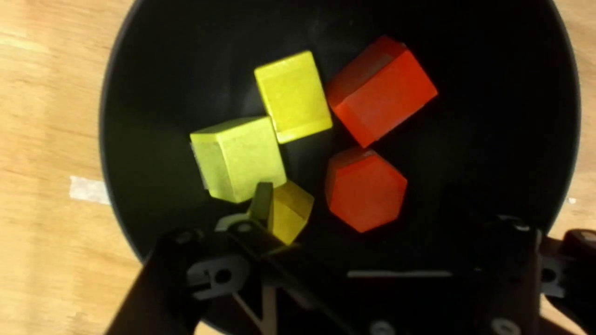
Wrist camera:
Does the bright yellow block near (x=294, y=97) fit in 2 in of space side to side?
Yes

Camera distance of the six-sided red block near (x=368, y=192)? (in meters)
Around 0.167 m

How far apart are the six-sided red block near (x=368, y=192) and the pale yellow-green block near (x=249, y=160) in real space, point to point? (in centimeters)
Around 6.0 cm

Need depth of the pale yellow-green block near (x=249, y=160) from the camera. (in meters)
Around 0.161 m

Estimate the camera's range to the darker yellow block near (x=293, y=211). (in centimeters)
Around 16.8 cm

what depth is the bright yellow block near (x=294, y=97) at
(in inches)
Around 6.3 in

